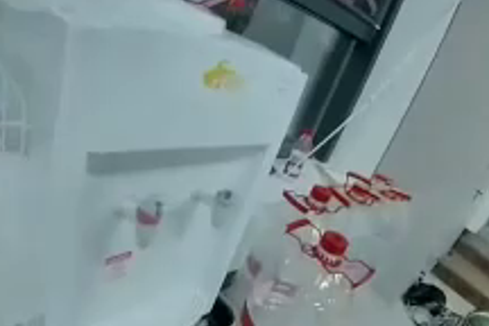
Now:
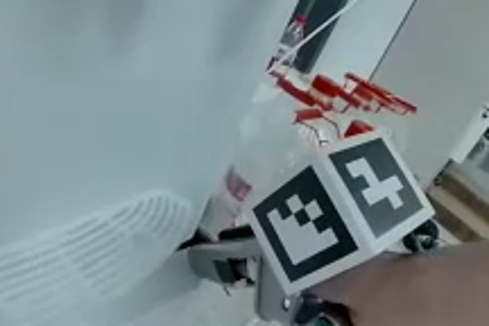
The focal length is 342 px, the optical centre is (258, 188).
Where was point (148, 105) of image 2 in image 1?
[186, 257]
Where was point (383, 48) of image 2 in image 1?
[385, 147]
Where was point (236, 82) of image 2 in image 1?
[226, 244]
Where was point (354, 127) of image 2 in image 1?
[325, 237]
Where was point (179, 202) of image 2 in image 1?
[199, 295]
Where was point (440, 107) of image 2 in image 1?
[436, 192]
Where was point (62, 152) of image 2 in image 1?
[150, 280]
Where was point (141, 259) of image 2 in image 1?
[181, 324]
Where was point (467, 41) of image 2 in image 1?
[457, 135]
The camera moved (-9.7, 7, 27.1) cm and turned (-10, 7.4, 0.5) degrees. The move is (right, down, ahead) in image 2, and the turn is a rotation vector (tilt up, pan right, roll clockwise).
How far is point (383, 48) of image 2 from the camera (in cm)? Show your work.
In image 1: (385, 147)
Lens distortion: too large to triangulate
Depth ≈ 123.5 cm
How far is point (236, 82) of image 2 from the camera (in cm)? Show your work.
In image 1: (226, 244)
Lens distortion: small
Corrected for the turn = (226, 244) rotated by (10, -7.4, -0.5) degrees = (182, 185)
Parallax in y = 185 - 82 = 103 px
Pixels from centre = 185 - 188 = -3 px
Depth = (focal length · move down - pixels from centre · move ahead) / parallax = (342 · 7 - (-3) · 27.1) / 103 = (2394 - (-81.3)) / 103 = 2475.3 / 103 = 24.0 cm
